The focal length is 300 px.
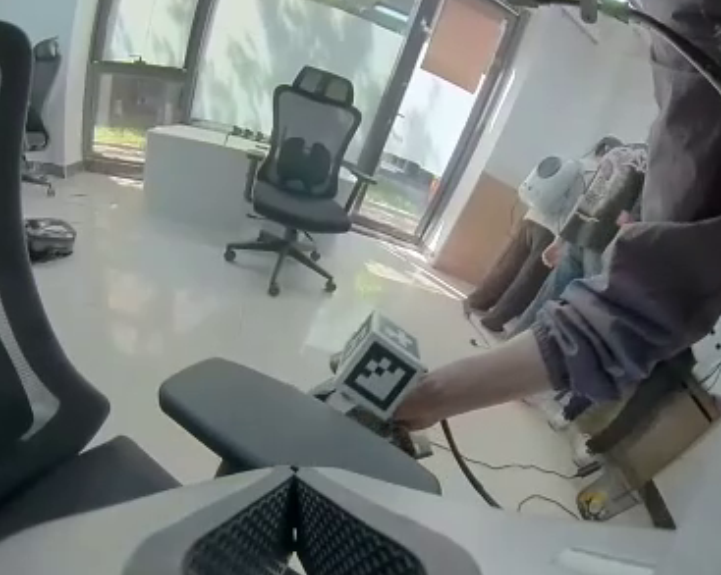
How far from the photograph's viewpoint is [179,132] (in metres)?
1.642

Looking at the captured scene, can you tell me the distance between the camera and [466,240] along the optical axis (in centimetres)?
292.5

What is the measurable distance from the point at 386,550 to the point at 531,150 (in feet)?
10.580

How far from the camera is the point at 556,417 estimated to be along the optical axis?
61.87 inches

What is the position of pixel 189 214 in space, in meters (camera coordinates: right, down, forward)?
(-1.116, -0.519, 1.761)

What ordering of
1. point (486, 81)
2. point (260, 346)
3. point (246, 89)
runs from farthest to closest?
point (486, 81) → point (246, 89) → point (260, 346)

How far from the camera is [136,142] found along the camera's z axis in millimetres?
2106

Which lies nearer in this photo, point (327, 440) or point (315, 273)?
point (327, 440)

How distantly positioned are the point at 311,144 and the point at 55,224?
1.472 meters

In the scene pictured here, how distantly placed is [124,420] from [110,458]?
1.749 feet

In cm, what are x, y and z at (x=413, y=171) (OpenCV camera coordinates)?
(53.5, -113.0, 290.2)

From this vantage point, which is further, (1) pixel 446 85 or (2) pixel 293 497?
(1) pixel 446 85

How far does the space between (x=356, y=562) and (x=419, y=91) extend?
314.0cm

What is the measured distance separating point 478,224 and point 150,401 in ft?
9.627

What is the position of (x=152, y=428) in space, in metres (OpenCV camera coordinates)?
(-0.585, 0.402, 0.650)

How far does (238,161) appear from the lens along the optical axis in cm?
166.1

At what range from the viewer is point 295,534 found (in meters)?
0.085

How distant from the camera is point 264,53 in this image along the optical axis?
2076mm

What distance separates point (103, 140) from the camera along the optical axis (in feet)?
6.522

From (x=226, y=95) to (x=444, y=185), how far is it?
2164mm

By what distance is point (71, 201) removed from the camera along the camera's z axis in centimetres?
146.9

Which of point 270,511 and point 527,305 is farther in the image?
point 527,305

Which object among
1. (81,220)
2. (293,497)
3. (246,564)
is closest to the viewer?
(246,564)
